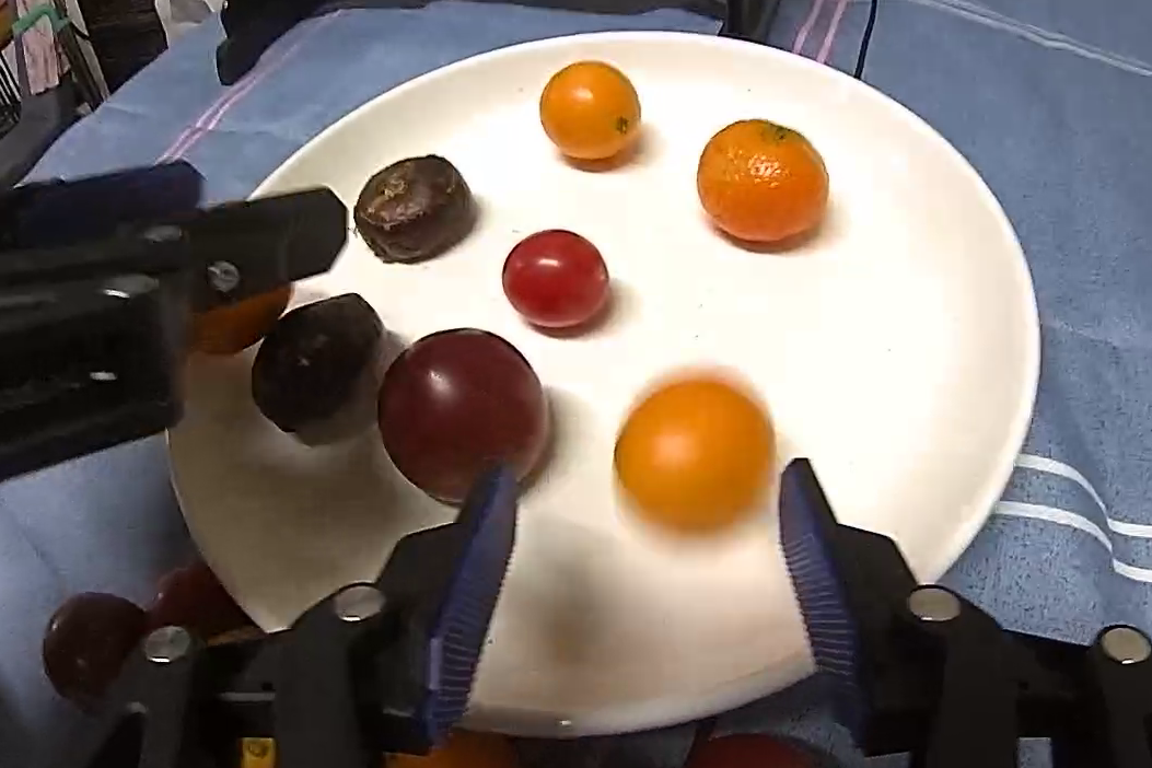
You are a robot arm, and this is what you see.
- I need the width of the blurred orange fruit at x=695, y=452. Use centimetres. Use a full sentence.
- The real width of the blurred orange fruit at x=695, y=452 is roughly 3.7cm.
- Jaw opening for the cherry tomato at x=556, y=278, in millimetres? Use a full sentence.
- The estimated width of the cherry tomato at x=556, y=278 is 30mm.
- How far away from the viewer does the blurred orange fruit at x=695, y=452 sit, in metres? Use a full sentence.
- The blurred orange fruit at x=695, y=452 is at a depth of 0.142m.
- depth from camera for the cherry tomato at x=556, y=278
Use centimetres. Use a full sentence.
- The cherry tomato at x=556, y=278 is at a depth of 18.7cm.
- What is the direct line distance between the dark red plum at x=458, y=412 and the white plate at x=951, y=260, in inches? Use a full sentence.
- The white plate at x=951, y=260 lies at a distance from the dark red plum at x=458, y=412 of about 5.7in.
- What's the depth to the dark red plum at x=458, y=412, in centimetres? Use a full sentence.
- The estimated depth of the dark red plum at x=458, y=412 from the camera is 14.3cm.
